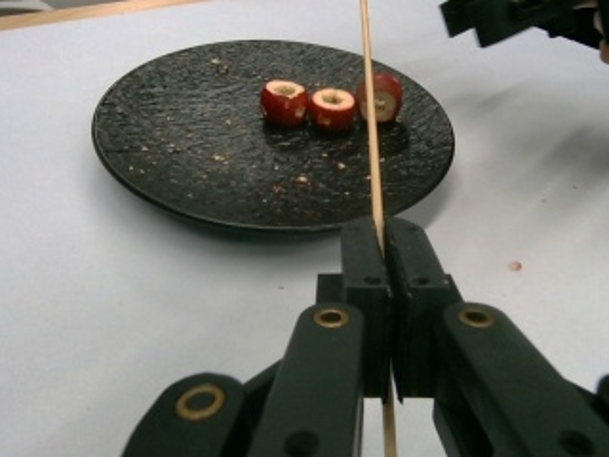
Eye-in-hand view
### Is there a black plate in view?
Yes

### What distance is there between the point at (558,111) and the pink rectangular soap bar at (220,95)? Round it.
Not in view

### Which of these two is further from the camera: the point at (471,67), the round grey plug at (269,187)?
Not in frame

